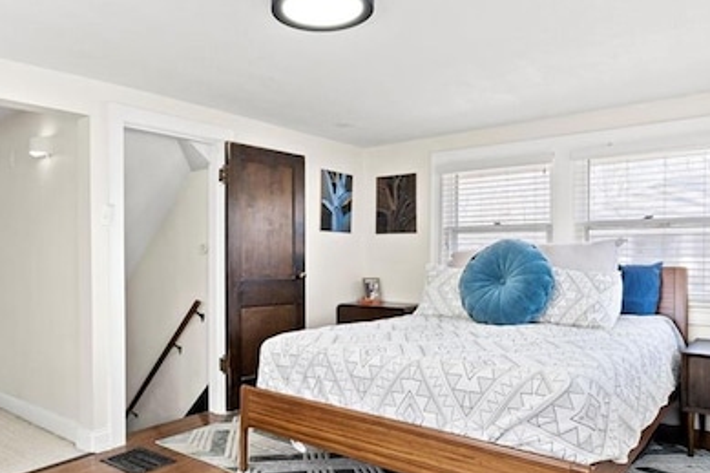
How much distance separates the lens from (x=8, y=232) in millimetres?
4206

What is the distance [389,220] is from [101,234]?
2.79 m

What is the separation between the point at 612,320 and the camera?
3382mm

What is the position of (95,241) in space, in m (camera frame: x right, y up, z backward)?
(-1.62, -0.04, -3.37)

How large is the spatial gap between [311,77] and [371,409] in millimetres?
1998

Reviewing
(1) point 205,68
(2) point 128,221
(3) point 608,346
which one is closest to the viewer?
(3) point 608,346

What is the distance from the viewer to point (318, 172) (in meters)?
5.10

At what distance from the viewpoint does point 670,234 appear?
4.04 metres

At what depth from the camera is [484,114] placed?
14.2ft

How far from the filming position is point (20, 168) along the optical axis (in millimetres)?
4099

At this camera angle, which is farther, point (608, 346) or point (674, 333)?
point (674, 333)

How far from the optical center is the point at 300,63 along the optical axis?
3.16 metres

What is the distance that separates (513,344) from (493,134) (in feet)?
8.15

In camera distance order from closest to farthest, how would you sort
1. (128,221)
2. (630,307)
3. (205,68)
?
(205,68) → (630,307) → (128,221)

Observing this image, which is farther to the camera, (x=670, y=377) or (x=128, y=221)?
(x=128, y=221)

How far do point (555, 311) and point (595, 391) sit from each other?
1.45 meters

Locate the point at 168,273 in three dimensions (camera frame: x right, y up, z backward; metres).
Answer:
(-1.66, -0.33, -4.82)

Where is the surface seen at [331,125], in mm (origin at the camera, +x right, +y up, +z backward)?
(-207, 906, -4632)

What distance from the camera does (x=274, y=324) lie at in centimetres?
452

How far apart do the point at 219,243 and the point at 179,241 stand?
0.69 metres

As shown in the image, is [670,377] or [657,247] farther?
[657,247]

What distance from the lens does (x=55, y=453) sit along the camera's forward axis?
323 centimetres

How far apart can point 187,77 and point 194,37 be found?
65 cm
